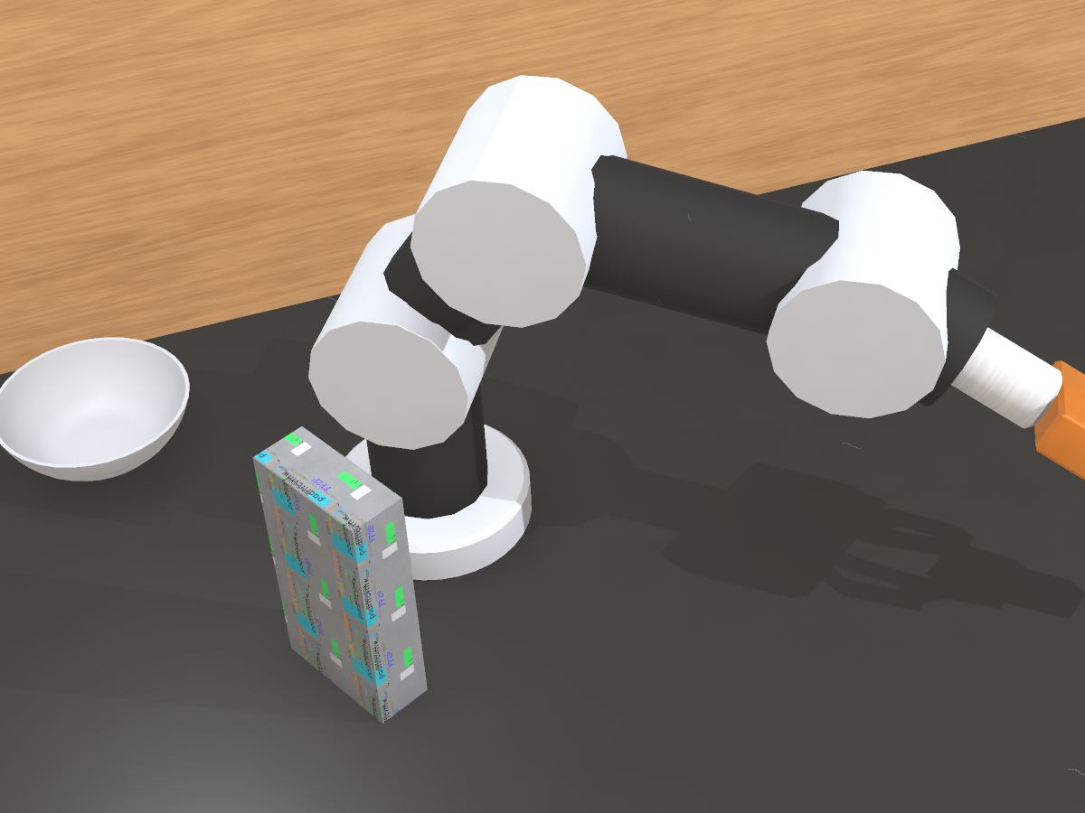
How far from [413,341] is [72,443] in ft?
1.257

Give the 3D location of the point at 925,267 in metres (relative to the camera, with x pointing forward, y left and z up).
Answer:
(1.104, -0.231, 0.084)

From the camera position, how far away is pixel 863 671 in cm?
120.1

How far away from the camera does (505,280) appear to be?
1.093 meters

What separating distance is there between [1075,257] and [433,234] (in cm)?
67.2

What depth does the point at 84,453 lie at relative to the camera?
1.389m

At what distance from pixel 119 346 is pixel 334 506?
0.411 meters

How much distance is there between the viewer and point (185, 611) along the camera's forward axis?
126.8 centimetres

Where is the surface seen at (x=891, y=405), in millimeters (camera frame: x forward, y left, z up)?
(1131, -216, 1)

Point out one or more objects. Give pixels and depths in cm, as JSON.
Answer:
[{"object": "box", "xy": [343, 572], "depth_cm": 110.8}]

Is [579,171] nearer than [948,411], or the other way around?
[579,171]

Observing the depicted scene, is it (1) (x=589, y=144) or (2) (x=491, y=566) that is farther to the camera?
(2) (x=491, y=566)

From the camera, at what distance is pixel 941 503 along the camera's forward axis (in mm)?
1314

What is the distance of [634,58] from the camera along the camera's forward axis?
161.5 centimetres

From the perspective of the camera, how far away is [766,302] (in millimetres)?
1111

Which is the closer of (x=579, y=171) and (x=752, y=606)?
(x=579, y=171)

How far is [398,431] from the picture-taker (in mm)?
1200

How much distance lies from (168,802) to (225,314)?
60.0cm
